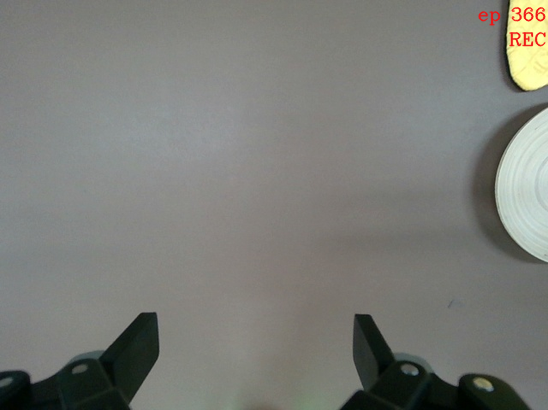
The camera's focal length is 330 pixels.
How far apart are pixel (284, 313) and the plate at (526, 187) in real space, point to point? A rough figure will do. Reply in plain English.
The plate at (526, 187) lies at a distance from pixel (284, 313) of about 51 centimeters.

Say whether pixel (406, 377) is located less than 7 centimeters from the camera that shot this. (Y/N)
N

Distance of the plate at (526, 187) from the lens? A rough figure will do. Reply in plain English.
The distance from the camera to the plate at (526, 187) is 59 centimeters.

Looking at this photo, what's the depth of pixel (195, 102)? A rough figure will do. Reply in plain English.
Looking through the camera, pixel (195, 102) is about 61 centimeters away.

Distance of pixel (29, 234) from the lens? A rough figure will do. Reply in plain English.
In this image, the depth of pixel (29, 234) is roughly 67 centimeters.

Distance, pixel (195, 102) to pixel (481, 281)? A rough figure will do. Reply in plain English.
Going straight from pixel (195, 102) to pixel (481, 281) covers 65 centimeters.

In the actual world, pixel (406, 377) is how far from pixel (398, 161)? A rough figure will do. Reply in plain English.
The distance from pixel (406, 377) to pixel (398, 161) is 56 centimeters.

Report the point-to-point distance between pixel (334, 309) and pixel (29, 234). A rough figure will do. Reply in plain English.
distance from pixel (334, 309) to pixel (29, 234) is roughly 63 centimeters

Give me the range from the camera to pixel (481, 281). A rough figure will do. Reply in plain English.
Judging by eye, pixel (481, 281) is 65 centimeters from the camera.

